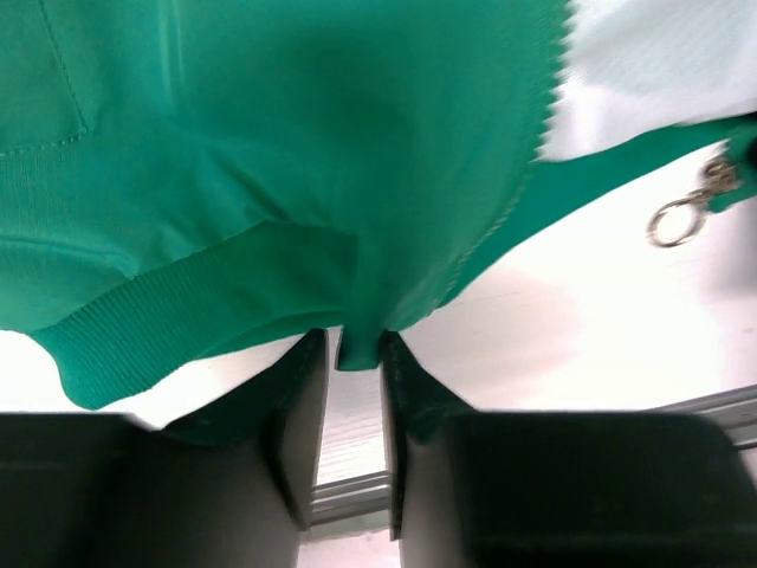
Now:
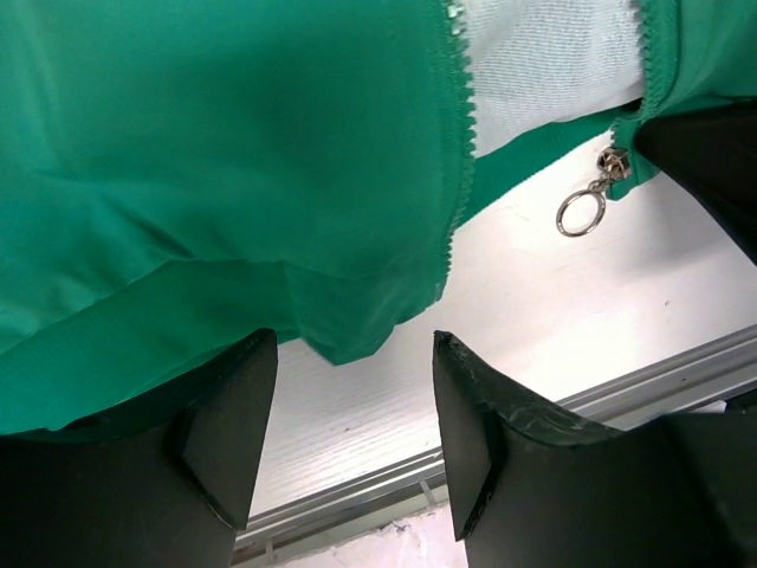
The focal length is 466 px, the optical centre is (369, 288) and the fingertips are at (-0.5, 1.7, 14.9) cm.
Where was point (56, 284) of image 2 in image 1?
[159, 232]
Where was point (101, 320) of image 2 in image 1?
[193, 271]
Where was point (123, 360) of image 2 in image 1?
[207, 315]
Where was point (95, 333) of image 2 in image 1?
[186, 285]
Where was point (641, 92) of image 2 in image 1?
out of view
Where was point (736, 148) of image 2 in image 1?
out of view
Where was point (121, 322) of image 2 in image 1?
[211, 278]
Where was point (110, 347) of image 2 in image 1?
[197, 301]
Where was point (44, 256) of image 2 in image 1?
[151, 203]
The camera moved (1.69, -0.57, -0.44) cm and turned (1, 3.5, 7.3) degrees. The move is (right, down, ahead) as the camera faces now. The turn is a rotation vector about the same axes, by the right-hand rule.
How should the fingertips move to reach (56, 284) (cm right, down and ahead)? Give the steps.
Match in image 1: (159, 232)
Lens distortion: too large to triangulate
Depth ≈ 14.0 cm
Right of the camera = (x - centre x) × depth / focal length = (56 - 369) × 14.0 / 466 = -9.4 cm
Down from the camera = (y - centre y) × depth / focal length = (284 - 288) × 14.0 / 466 = -0.1 cm
From the fingertips = (right, down, depth) - fingertips = (-9.4, -0.1, 14.0) - (-0.5, 1.7, 14.9) = (-8.9, -1.8, -0.9) cm
Between the fingers? no
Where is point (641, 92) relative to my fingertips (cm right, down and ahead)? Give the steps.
Match in image 1: out of view, so can't triangulate
Depth ≈ 14.3 cm
Right of the camera ≈ 8.5 cm
Down from the camera ≈ -6.1 cm
From the fingertips = (right, down, depth) - fingertips = (8.5, -6.1, 14.3) - (-0.5, 1.7, 14.9) = (9.0, -7.8, -0.6) cm
Between the fingers? no
